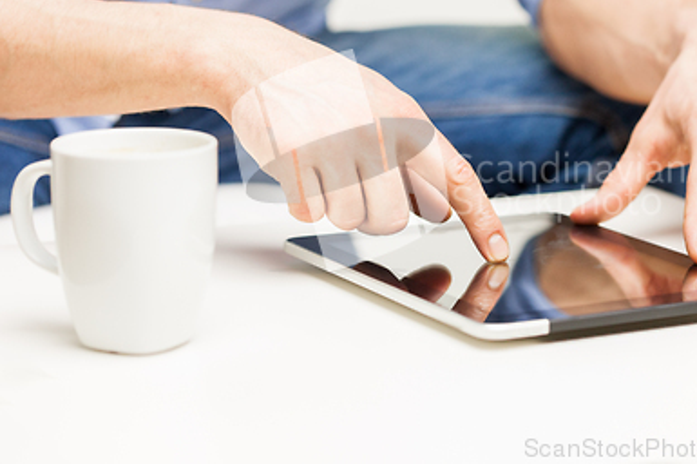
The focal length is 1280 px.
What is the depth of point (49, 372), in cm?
60.4
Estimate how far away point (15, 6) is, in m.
0.734
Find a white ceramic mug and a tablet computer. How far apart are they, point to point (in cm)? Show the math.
White ceramic mug: pixel (127, 232), depth ≈ 59.0 cm
Tablet computer: pixel (533, 276), depth ≈ 69.8 cm
Offset across the image ≈ 19.6 cm
Depth offset = 69.8 − 59.0 = 10.8 cm
Total distance = √(offset across the image² + depth offset²) = √(19.6² + 10.8²) = 22.4 cm
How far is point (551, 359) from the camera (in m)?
0.626
